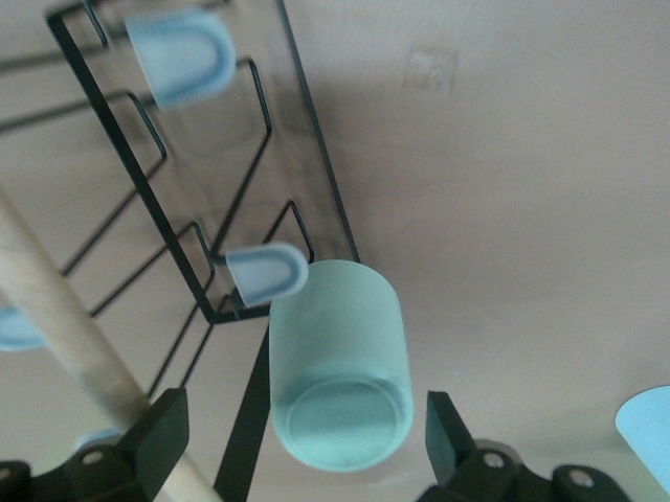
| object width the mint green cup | 6.2 cm. |
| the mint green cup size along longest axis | 10.0 cm. |
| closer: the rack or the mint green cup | The mint green cup. |
